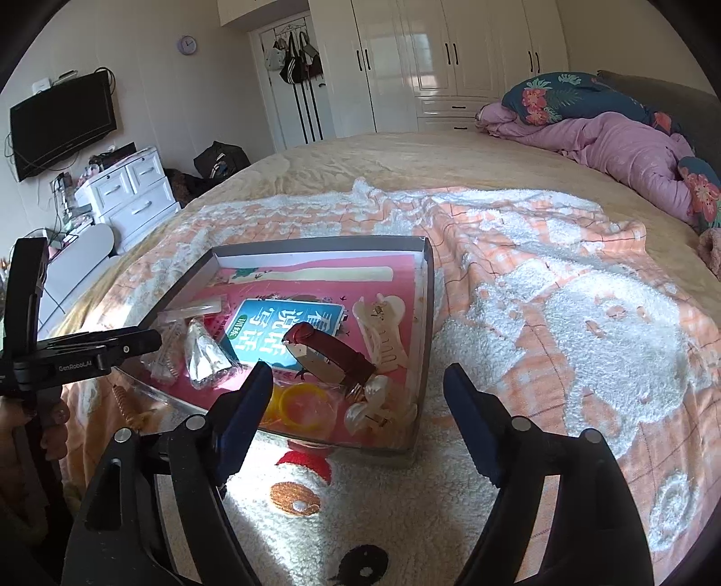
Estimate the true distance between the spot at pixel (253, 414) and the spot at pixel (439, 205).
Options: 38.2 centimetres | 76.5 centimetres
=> 38.2 centimetres
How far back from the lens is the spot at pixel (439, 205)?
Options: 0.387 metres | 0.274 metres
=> 0.387 metres
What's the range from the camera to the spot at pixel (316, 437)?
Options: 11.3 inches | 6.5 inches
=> 6.5 inches
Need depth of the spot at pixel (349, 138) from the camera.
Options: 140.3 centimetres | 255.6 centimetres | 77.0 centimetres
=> 140.3 centimetres
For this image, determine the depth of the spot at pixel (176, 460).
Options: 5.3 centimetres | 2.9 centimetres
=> 5.3 centimetres
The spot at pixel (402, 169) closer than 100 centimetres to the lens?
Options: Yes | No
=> Yes
